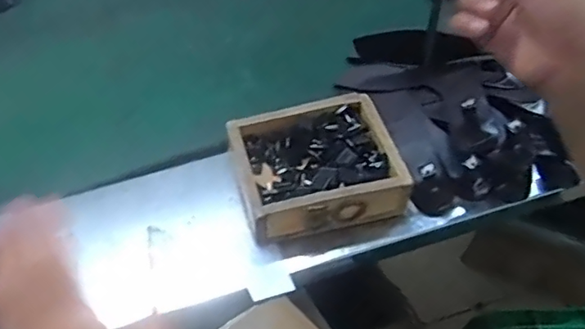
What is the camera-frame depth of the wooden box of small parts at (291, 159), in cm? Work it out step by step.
Edges: (237, 187), (398, 150)
True size parallel to the image plane: about 20.1 cm
Size in the image = sqrt((398 - 237)^2 + (187 - 150)^2) = 165 px
Focal length: about 530 px
Depth = focal length * true size / size in the image = 530 * 20.1 / 165 = 64.6 cm
